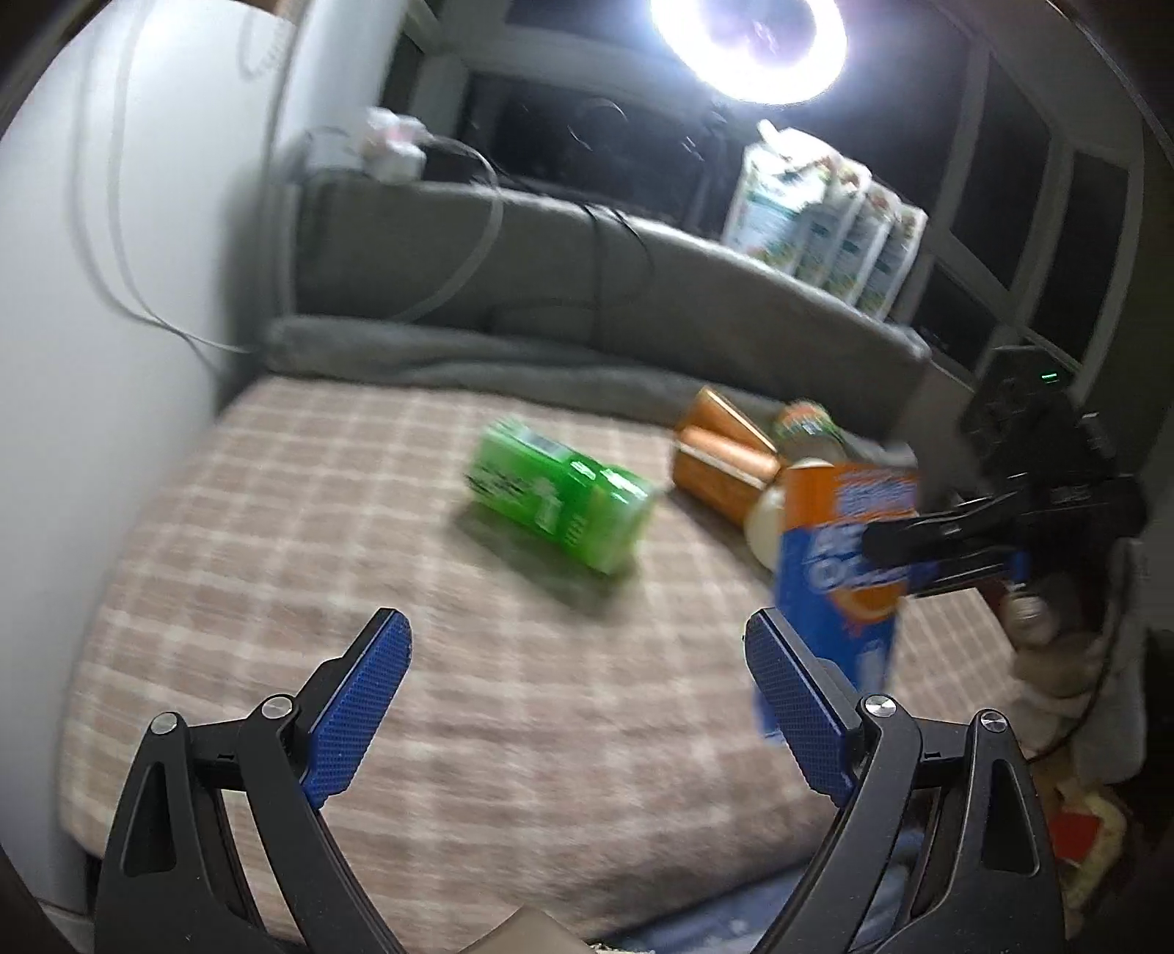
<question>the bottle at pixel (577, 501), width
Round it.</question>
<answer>Close to 2 in.</answer>
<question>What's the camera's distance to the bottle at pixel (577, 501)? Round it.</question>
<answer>Depth: 10 in.</answer>
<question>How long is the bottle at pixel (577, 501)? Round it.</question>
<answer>That's around 4 in.</answer>
